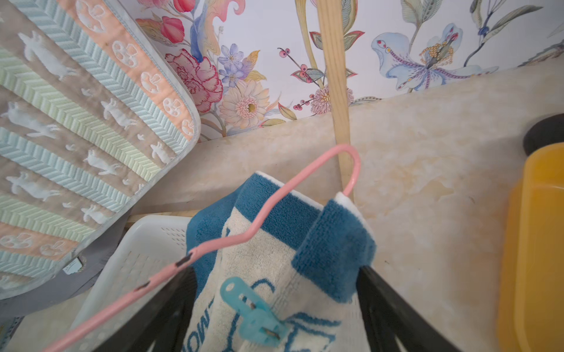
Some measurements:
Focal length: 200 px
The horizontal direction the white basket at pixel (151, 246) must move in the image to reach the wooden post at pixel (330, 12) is right.
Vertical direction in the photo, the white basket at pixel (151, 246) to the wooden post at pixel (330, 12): up.
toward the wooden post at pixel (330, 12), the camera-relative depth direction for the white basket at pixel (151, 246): closer
